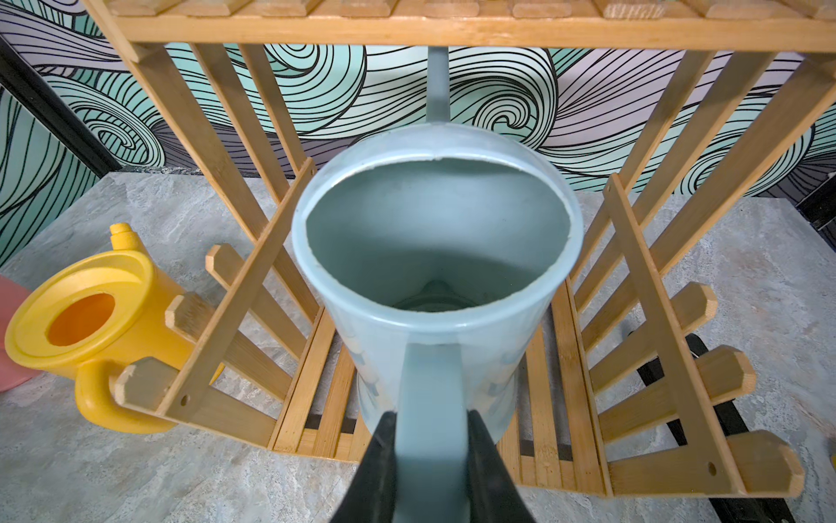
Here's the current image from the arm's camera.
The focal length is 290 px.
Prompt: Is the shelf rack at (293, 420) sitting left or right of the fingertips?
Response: The answer is left.

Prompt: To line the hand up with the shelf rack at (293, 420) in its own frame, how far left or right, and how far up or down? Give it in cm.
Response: It's 12.1 cm left and 15.3 cm down in the gripper's frame.

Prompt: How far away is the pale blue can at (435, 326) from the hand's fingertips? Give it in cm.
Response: Looks like 3.0 cm.

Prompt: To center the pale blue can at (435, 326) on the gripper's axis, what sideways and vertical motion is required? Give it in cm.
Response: Go 0.2 cm right and 2.8 cm up.

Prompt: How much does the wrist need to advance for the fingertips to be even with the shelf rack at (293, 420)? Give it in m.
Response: Roughly 0.112 m ahead of the tips.

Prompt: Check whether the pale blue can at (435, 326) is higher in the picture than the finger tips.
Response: Yes.

